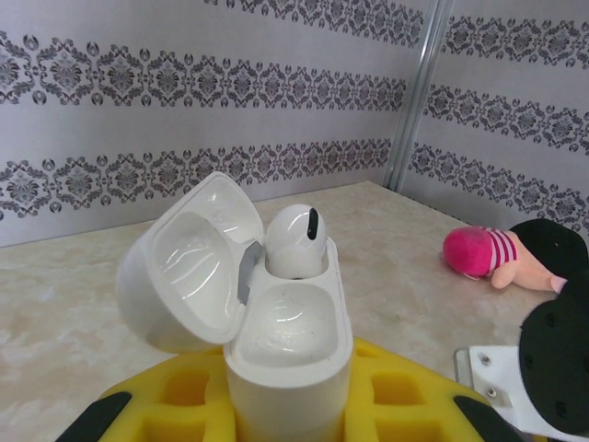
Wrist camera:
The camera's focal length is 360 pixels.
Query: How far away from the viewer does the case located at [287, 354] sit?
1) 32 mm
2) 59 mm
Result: 2) 59 mm
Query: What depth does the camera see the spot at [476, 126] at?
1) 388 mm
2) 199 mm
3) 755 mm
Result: 3) 755 mm
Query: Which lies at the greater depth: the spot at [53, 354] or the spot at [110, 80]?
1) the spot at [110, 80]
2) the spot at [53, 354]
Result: 1) the spot at [110, 80]
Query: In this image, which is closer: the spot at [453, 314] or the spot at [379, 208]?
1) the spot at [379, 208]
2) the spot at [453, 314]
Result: 2) the spot at [453, 314]
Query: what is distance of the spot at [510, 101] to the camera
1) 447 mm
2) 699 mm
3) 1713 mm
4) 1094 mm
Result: 2) 699 mm
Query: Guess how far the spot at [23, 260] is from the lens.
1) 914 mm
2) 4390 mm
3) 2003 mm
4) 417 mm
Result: 4) 417 mm
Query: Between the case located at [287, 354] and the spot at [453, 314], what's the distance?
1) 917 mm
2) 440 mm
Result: 2) 440 mm
